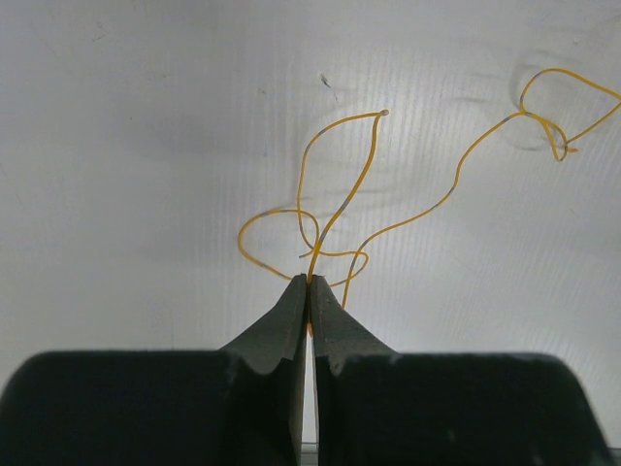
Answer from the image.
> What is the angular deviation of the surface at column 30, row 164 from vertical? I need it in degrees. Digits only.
90
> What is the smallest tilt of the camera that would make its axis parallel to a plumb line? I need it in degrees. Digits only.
23
